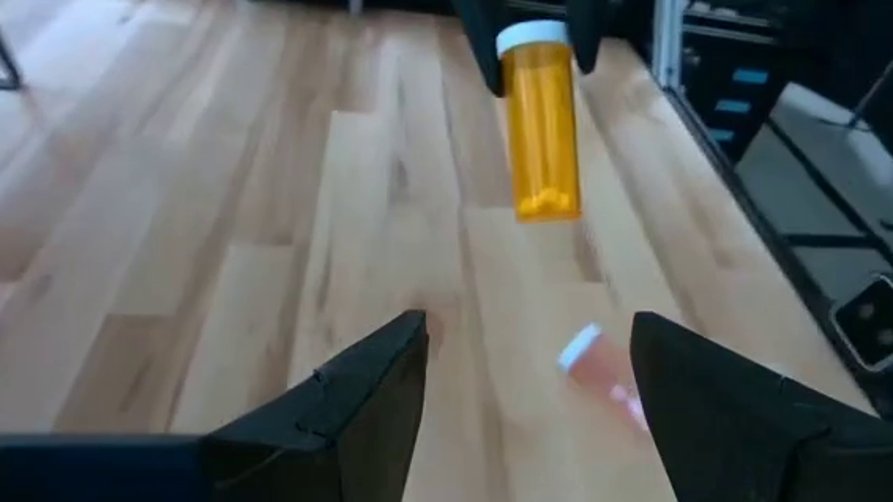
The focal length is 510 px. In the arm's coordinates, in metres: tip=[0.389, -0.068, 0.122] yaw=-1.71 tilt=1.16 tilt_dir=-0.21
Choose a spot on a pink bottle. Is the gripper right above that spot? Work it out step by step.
Pink bottle: at (598, 373)
Where the gripper would land: below the image
Offset right in the image ≈ 0.069 m
Offset up in the image ≈ 0.083 m
Image right, in the arm's axes = (cos(yaw), sin(yaw)) = (cos(-1.71), sin(-1.71)) = (-0.139, -0.990)
Image up, in the arm's axes = (-sin(yaw), cos(yaw)) = (0.990, -0.139)
Move = offset right × image right + offset up × image up = 0.069 × (-0.139, -0.990) + 0.083 × (0.990, -0.139) = (0.073, -0.080) m
Target = tip + move = (0.389, -0.068) + (0.073, -0.080) = (0.462, -0.148) m
Distance to move = √(0.073² + (-0.080)²) = 0.108 m
Lined up (within 0.02 m)? 0.108 ≥ 0.02, so no
